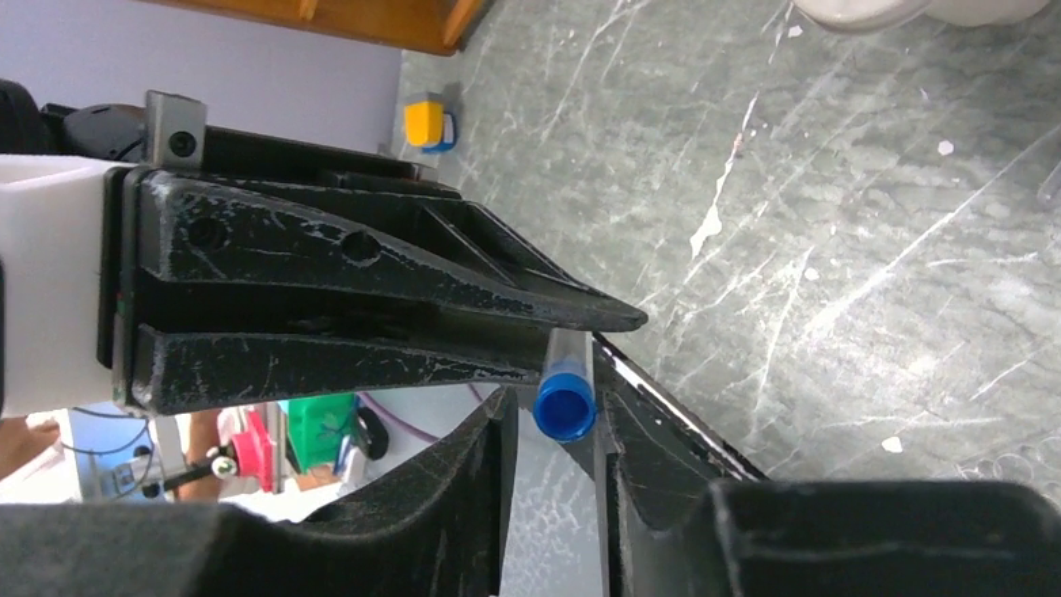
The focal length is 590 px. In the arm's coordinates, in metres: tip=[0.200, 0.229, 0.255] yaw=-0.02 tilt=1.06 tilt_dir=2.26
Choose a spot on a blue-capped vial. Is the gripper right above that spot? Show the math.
Blue-capped vial: at (566, 394)
Going straight down, the gripper lands at: (926, 312)
Gap right in the picture ≈ 0.020 m (as if seen from straight overhead; perspective puts the point's pixel left of the landing spot)
Gap up in the picture ≈ 0.007 m (as if seen from straight overhead; perspective puts the point's pixel below the landing spot)
Picture right, in the arm's axes = (cos(yaw), sin(yaw)) = (cos(-0.02), sin(-0.02)) = (1.000, -0.020)
Picture up, in the arm's axes = (-sin(yaw), cos(yaw)) = (0.020, 1.000)
Move = gap right × picture right + gap up × picture up = 0.020 × (1.000, -0.020) + 0.007 × (0.020, 1.000) = (0.020, 0.007) m
Goal = tip + move = (0.200, 0.229) + (0.020, 0.007) = (0.220, 0.236) m
Length of the move = √(0.020² + 0.007²) = 0.021 m
Lined up (within 0.02 m)? 0.021 ≥ 0.02, so no
